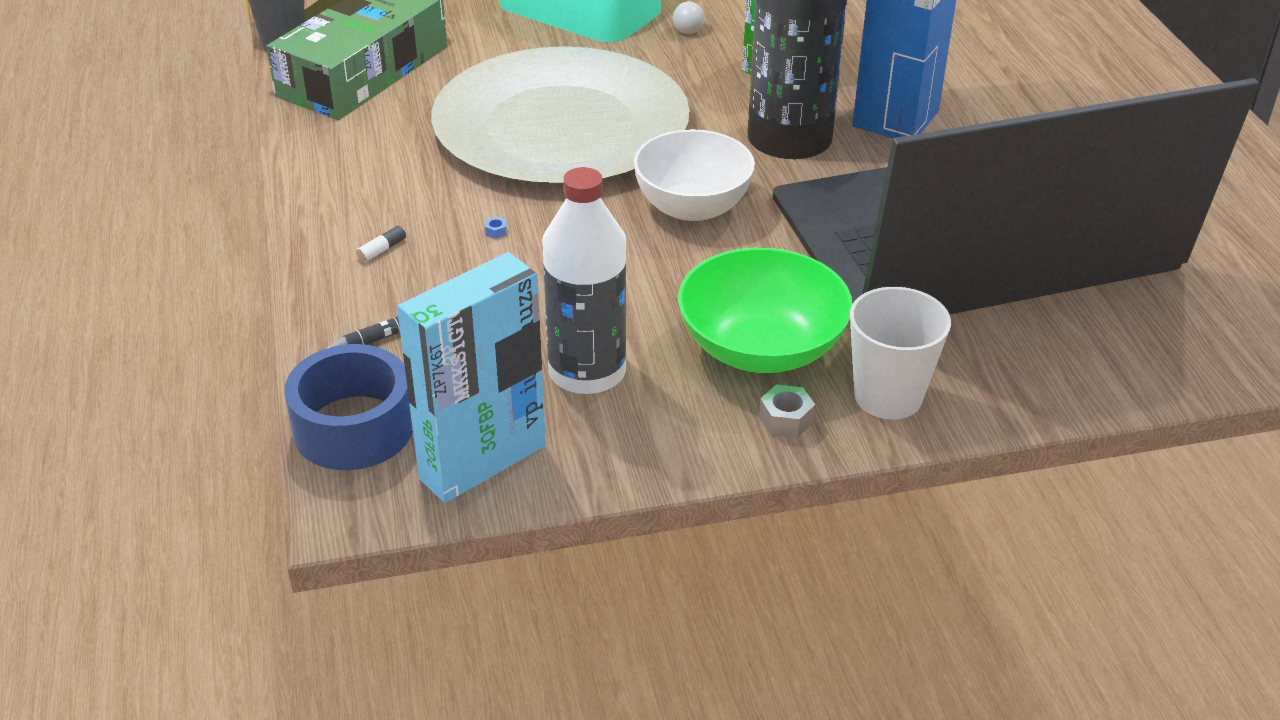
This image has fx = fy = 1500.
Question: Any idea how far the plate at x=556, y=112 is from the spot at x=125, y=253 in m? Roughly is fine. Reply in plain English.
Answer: It comes to 1.4 m.

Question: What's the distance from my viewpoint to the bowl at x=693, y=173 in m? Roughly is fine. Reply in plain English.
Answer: Roughly 1.5 m.

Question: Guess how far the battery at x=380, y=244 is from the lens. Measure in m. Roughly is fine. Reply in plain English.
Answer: Roughly 1.4 m from the viewpoint.

